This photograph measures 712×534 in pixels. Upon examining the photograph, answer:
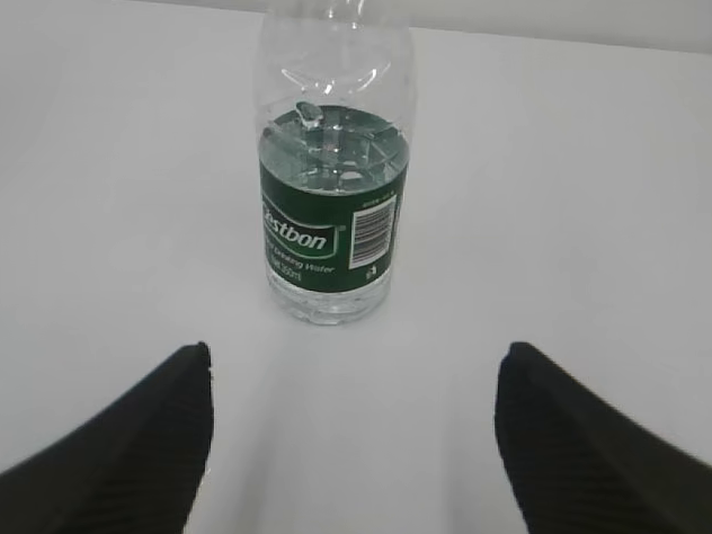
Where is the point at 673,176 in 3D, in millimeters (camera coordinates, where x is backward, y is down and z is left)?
(-348, -57, -199)

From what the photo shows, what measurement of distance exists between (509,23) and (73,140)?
0.380 m

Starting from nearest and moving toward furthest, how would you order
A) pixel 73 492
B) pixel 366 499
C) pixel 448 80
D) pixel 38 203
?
pixel 73 492, pixel 366 499, pixel 38 203, pixel 448 80

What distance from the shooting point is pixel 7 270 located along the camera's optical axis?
27.2 cm

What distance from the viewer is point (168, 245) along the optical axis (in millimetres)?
288

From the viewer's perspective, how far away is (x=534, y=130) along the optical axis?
0.383m

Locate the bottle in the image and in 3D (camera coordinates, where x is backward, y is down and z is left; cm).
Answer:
(331, 223), at (-20.6, -1.6, 0.9)

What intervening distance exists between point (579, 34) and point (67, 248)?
458 mm

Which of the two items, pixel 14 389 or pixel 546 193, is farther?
pixel 546 193

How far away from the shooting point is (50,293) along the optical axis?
0.263 metres

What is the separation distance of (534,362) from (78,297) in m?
0.226

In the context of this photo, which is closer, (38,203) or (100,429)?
(100,429)

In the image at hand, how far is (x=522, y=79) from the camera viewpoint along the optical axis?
43.5cm

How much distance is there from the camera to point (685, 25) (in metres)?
0.480

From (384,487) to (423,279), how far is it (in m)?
0.107

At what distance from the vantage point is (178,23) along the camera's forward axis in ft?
1.579

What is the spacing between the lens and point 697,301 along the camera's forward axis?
0.897 ft

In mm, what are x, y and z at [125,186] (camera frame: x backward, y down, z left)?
(-321, -47, 134)
